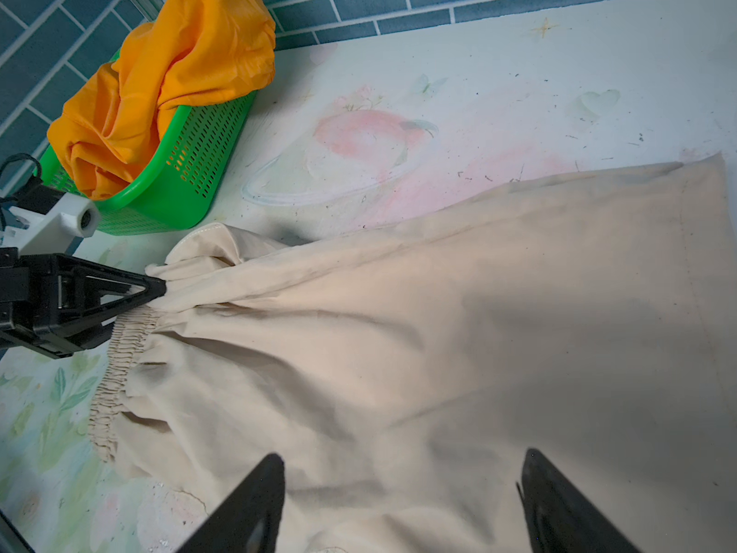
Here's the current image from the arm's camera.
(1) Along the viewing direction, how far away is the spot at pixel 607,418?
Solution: Approx. 189 mm.
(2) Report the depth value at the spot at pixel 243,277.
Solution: Approx. 292 mm.
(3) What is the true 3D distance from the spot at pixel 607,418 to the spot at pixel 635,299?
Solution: Approx. 84 mm.
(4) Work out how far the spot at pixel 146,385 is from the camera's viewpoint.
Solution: Approx. 277 mm.
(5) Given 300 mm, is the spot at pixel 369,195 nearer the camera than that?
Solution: No.
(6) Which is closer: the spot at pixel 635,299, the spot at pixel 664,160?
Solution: The spot at pixel 635,299.
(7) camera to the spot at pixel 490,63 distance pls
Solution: Approx. 374 mm.
